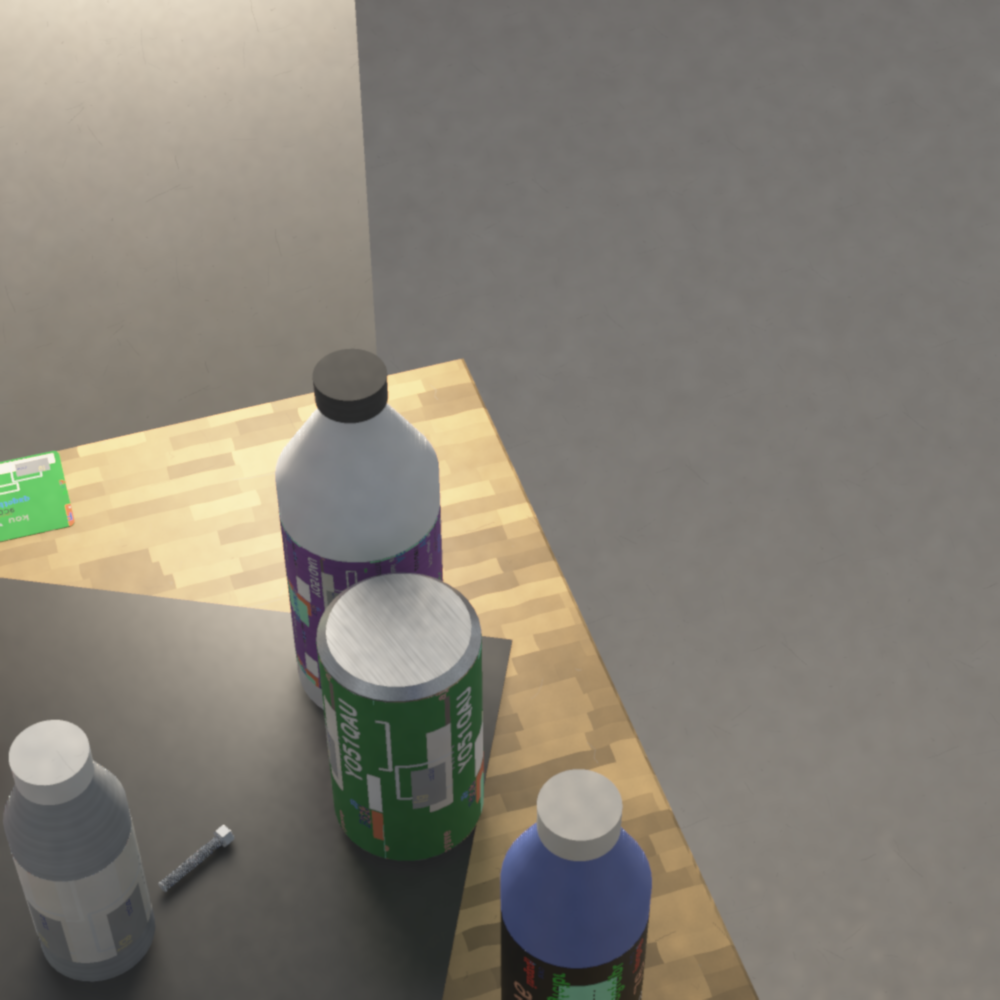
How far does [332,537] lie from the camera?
85.6 cm

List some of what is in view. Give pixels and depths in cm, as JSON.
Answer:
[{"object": "can", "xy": [403, 714], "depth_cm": 81.5}, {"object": "bolt", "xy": [198, 856], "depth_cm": 89.2}]

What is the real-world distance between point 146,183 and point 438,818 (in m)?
0.543

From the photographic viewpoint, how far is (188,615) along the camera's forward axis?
99.1 centimetres

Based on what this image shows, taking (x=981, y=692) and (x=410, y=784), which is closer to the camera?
(x=410, y=784)

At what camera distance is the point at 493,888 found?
0.890 meters

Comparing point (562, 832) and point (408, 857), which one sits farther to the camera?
point (408, 857)

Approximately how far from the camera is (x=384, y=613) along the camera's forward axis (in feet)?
2.734

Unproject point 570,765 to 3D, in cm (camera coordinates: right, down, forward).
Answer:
(3.2, 11.9, 93.3)

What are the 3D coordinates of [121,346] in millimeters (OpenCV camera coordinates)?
(-246, -100, 1351)

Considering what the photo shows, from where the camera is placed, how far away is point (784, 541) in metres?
2.254

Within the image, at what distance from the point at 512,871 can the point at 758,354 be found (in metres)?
1.750

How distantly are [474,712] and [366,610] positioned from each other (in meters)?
0.061

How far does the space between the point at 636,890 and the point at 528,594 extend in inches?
10.61

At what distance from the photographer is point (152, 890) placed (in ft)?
2.913

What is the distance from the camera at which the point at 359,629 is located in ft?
2.716

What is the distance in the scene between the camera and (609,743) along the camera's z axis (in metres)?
0.941

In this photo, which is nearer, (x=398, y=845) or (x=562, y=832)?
(x=562, y=832)
